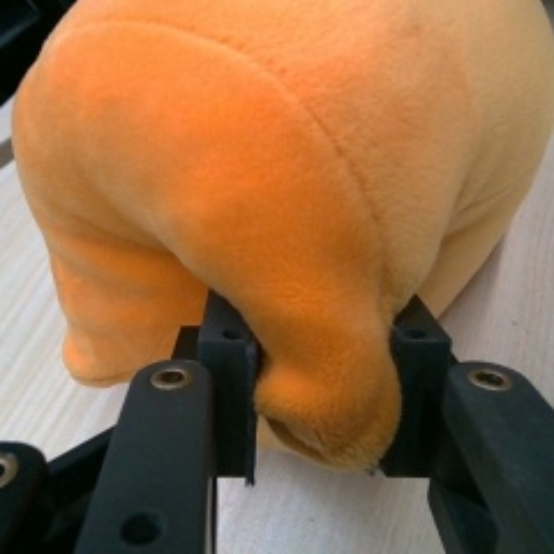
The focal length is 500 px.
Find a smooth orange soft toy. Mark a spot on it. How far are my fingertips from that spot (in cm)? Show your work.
Where the fingertips would meet: at (303, 310), depth ≈ 11.4 cm
Smooth orange soft toy: at (280, 148), depth ≈ 6.8 cm
Ahead = object depth − fingertip depth = 6.8 − 11.4 = -4.6 cm
Right of the fingertips ≈ -0.7 cm
Down from the fingertips ≈ -2.5 cm
Distance = √(ahead² + right² + down²) = √((-4.6)² + (-0.7)² + (-2.5)²) = 5.3 cm
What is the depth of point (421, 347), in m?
0.076
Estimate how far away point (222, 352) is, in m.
0.076
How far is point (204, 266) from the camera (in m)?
0.076
